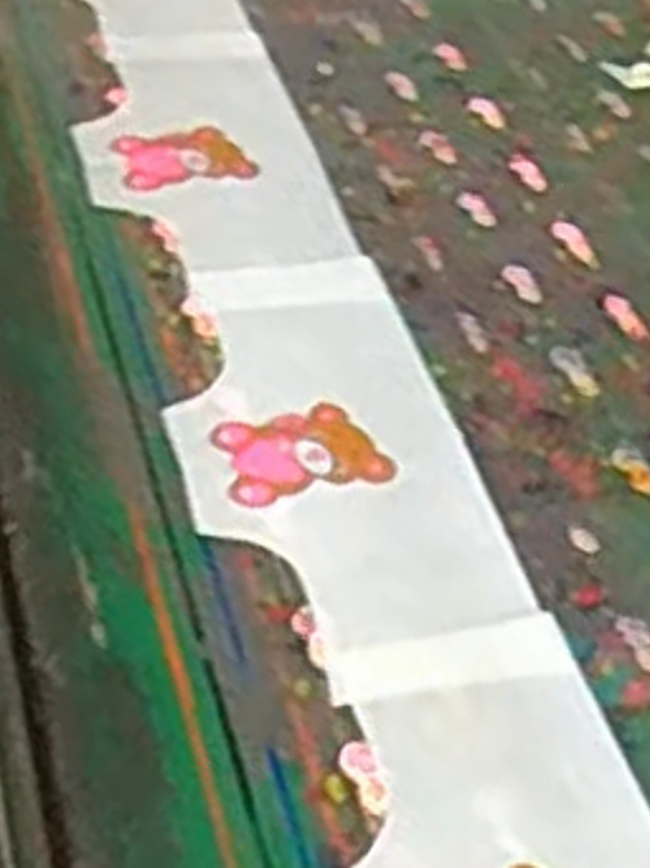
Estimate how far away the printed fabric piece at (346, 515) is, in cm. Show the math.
Edge pixels: (224, 271), (394, 640)
Real size ≈ 21.8 cm
Apparent size = √((394 - 224)² + (640 - 271)²) = 406 px
Focal length ≈ 1560 px
Depth = focal length · real size / apparent size = 1560 · 21.8 / 406 = 83.8 cm
